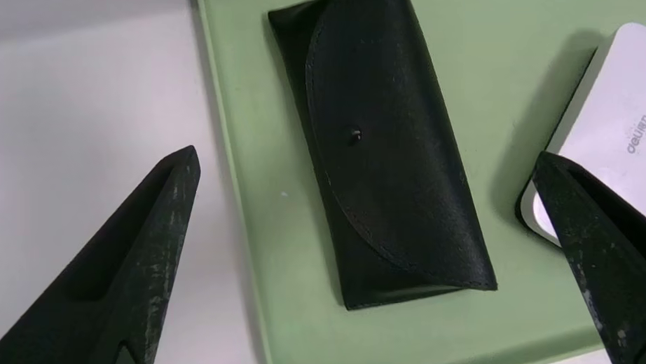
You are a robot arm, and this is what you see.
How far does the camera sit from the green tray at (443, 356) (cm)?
It's about 23.1 cm away.
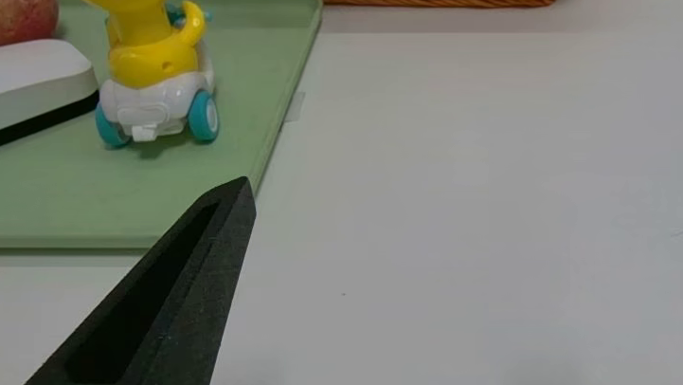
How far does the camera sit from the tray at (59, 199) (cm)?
It's about 31.4 cm away.
